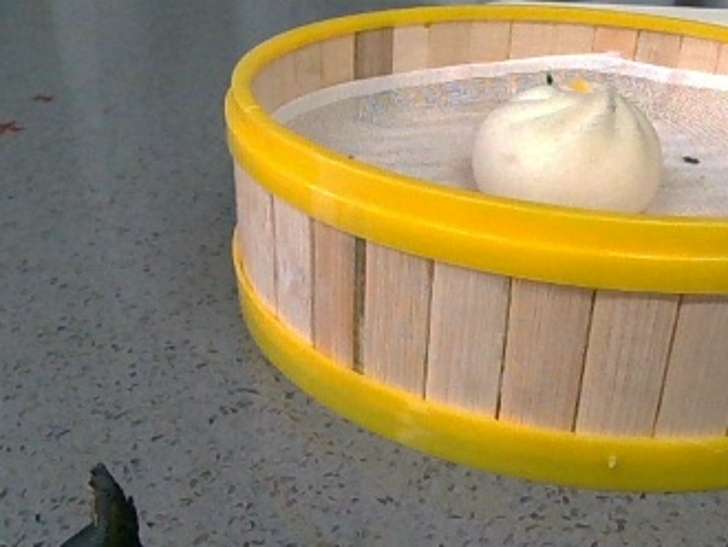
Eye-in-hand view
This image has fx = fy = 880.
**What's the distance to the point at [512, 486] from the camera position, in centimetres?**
Maybe 20.0 cm.

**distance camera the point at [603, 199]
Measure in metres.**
It's roughly 0.251 m from the lens.

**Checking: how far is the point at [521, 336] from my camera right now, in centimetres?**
The point at [521, 336] sits about 18.6 cm away.

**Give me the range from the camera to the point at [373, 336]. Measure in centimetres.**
20.5 cm, roughly.

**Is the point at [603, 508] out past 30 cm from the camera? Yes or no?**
No.

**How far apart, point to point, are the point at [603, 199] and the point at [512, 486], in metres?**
Around 0.094 m.

